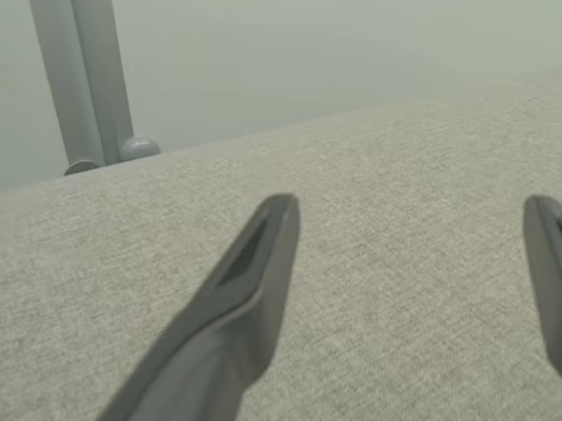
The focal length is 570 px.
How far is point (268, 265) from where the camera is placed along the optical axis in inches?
3.42

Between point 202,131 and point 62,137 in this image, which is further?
point 202,131

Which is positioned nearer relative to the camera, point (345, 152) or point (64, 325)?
point (64, 325)

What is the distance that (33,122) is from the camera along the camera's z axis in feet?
1.882

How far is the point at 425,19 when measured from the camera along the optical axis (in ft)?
2.450

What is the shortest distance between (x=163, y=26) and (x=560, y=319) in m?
0.580

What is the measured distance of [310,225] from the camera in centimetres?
22.6

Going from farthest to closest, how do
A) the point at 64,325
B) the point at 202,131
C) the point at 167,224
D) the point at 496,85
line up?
the point at 202,131
the point at 496,85
the point at 167,224
the point at 64,325

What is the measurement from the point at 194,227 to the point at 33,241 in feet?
0.192

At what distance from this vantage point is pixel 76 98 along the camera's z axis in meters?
0.585

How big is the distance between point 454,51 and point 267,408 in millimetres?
754

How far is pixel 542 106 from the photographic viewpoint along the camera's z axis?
0.349m

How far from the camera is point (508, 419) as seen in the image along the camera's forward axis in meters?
0.139

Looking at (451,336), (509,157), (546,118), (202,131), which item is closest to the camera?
(451,336)

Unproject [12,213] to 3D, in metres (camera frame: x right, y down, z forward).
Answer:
(-0.109, 0.001, 0.259)

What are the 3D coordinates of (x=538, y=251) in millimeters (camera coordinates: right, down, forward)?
(45, 7, 93)

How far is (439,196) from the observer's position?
23.9cm

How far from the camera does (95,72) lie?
1.937ft

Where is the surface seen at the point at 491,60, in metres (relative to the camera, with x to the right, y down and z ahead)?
(0.330, -0.238, 0.843)

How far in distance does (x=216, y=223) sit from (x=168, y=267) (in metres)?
0.033

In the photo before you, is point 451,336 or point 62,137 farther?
point 62,137

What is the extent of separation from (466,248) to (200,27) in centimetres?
48.7

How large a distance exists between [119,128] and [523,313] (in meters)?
0.527
